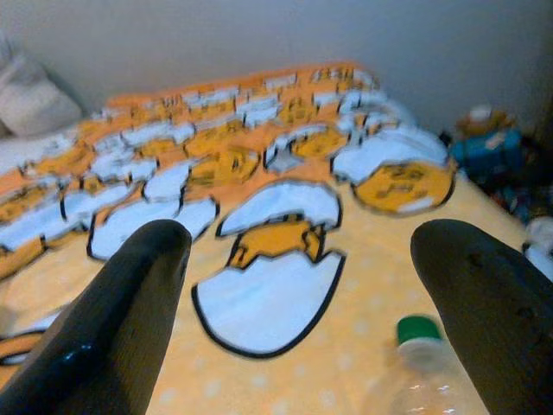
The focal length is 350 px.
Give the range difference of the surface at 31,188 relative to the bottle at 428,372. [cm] 45.6 cm
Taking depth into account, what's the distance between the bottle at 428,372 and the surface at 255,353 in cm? 11.7 cm
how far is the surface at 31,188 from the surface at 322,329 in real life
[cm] 64.7 cm
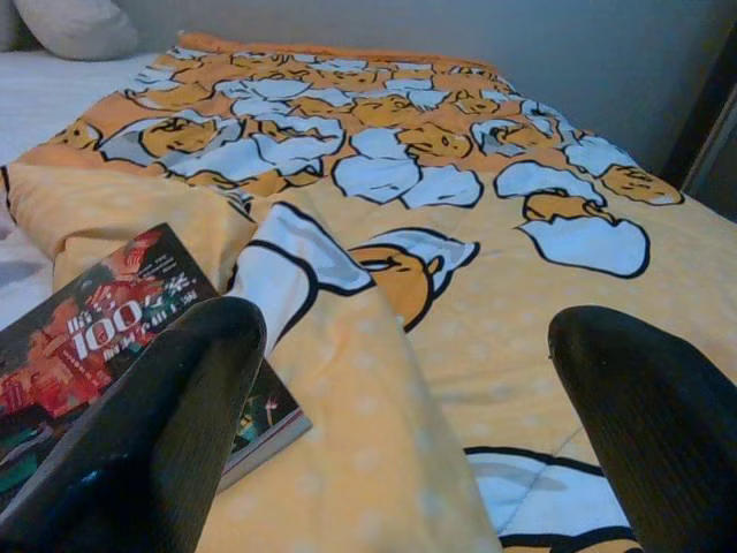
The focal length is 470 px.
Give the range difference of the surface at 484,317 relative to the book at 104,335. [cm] 7.5 cm
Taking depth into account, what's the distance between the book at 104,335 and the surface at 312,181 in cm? 31.4 cm
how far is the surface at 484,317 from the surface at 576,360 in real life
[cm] 26.7 cm
